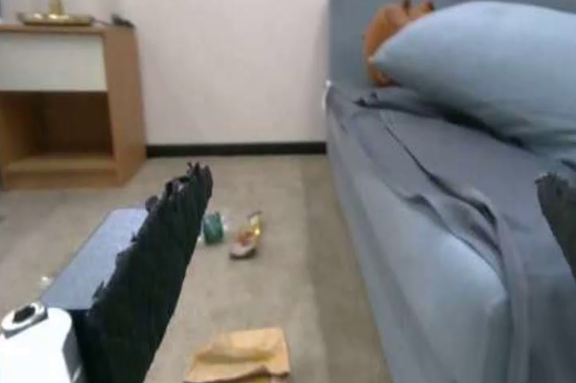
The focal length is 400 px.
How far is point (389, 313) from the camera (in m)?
0.719
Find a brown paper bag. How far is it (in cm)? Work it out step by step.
Location: (244, 364)
Edges: (186, 372), (288, 362)
Apparent size = sqrt((288 - 186)^2 + (372 - 362)^2) = 102 px
Physical size ≈ 17.5 cm
Distance = focal length * physical size / apparent size = 400 * 17.5 / 102 = 68.6 cm
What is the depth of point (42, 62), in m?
1.334
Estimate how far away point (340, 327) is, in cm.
86.1
